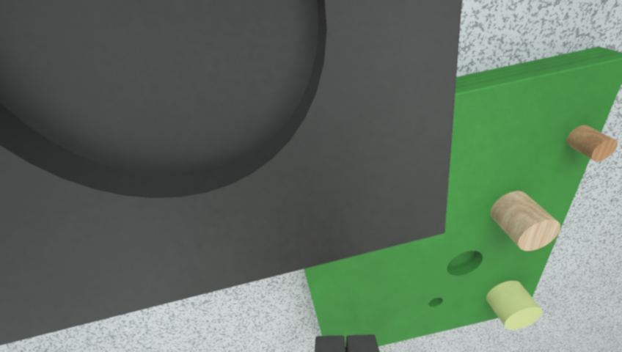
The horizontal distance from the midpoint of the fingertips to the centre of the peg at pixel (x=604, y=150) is 11.7 centimeters.
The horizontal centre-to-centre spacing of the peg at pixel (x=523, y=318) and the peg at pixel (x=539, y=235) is 7.4 centimeters.
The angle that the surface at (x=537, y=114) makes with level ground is 0 degrees.
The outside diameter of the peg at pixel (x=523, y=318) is 2.1 centimeters.
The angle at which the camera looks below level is 55 degrees.
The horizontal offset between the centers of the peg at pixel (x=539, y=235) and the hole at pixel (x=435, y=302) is 7.3 centimeters.
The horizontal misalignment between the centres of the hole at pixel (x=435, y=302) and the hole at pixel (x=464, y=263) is 3.4 centimeters.
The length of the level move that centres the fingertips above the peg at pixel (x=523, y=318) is 12.5 centimeters.
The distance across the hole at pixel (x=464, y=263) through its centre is 2.0 centimeters.
